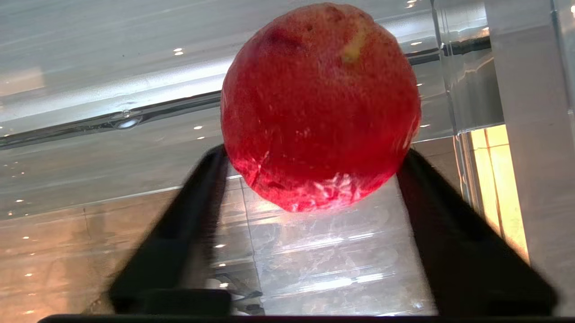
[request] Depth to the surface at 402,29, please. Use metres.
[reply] 0.189 meters
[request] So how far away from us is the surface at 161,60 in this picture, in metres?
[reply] 0.179 meters
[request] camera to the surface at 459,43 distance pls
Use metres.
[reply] 0.202 meters
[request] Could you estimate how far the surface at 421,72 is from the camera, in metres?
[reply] 0.213 meters
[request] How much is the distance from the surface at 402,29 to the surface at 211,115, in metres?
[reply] 0.149 meters
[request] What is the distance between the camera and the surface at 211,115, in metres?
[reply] 0.226 meters
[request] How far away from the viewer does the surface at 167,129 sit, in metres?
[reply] 0.230 meters
